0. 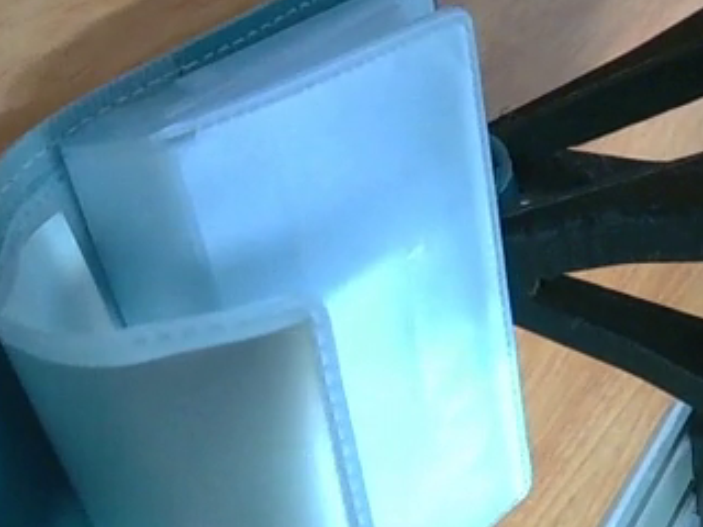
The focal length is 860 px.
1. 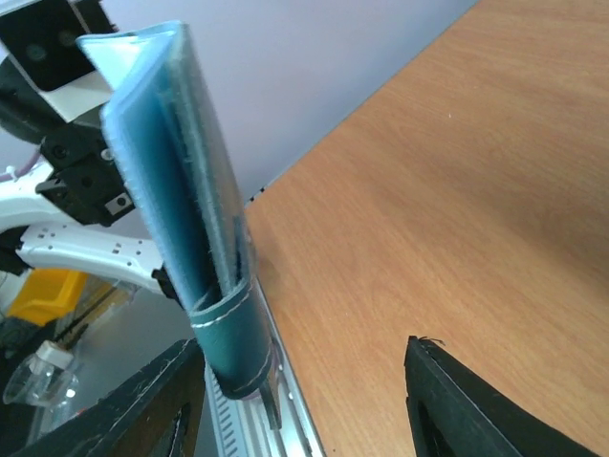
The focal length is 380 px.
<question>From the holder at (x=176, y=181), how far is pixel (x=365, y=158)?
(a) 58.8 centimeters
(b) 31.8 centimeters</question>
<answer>a</answer>
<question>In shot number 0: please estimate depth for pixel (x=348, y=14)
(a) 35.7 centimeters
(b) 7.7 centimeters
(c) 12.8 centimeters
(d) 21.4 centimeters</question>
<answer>c</answer>
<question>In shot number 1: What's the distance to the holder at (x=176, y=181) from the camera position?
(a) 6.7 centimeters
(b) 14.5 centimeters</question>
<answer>a</answer>
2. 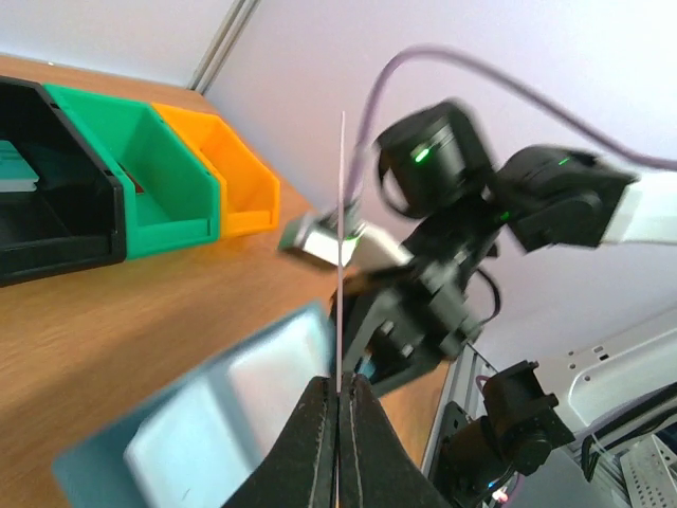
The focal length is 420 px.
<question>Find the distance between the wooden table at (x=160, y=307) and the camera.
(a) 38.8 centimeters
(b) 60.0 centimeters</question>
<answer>a</answer>
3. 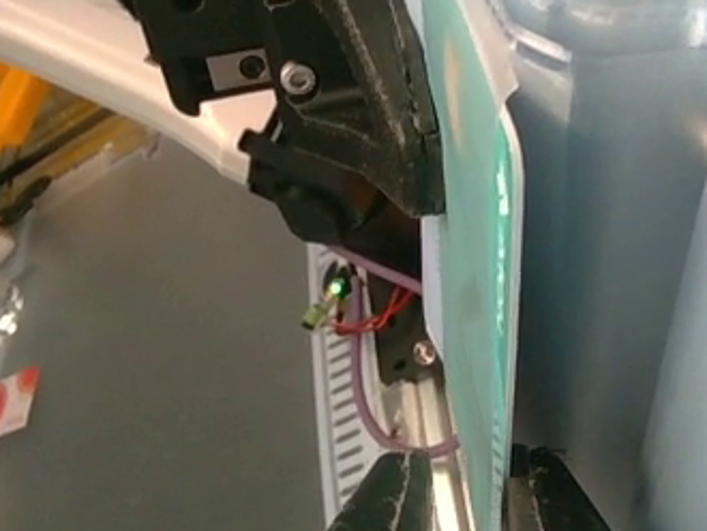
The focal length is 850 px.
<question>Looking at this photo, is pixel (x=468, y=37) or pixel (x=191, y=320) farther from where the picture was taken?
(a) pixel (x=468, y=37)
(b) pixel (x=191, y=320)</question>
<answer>b</answer>
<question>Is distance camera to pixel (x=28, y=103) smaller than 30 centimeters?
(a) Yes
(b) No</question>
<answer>b</answer>
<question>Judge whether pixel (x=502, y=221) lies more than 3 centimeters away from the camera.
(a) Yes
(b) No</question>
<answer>a</answer>
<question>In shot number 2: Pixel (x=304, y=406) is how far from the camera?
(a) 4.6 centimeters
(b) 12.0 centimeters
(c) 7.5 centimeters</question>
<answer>c</answer>
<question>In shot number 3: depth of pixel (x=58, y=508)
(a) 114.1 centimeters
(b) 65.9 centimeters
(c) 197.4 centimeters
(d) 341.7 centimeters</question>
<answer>b</answer>
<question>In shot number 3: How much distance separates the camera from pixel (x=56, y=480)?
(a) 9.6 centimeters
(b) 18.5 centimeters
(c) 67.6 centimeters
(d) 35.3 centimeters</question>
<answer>c</answer>
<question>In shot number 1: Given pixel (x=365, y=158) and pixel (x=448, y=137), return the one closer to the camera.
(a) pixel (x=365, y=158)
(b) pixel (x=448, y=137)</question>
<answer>b</answer>
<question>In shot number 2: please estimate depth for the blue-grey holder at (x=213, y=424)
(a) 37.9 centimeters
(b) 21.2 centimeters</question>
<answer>b</answer>
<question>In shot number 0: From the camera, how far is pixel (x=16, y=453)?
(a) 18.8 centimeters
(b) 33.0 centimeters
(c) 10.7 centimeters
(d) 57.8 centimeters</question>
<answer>c</answer>
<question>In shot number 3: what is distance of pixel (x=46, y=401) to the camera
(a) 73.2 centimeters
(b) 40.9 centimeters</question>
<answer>a</answer>
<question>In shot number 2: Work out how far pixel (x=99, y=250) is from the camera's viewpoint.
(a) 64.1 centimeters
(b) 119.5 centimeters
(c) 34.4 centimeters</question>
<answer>c</answer>
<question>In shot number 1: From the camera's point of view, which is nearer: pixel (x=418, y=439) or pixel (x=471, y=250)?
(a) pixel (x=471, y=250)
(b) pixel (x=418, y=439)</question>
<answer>b</answer>
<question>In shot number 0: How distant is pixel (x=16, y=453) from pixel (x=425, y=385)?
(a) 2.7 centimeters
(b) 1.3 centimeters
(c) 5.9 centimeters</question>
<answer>c</answer>
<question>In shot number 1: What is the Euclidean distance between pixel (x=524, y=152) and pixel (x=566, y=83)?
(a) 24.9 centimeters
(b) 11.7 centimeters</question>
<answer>b</answer>
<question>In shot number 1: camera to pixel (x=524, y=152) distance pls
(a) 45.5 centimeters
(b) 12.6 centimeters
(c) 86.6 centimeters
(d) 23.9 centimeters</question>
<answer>a</answer>
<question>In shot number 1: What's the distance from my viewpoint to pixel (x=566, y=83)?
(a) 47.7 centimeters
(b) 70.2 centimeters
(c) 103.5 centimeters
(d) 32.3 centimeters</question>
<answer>a</answer>
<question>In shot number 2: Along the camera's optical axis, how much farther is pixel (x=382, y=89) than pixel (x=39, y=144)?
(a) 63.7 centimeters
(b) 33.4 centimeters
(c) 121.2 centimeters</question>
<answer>b</answer>
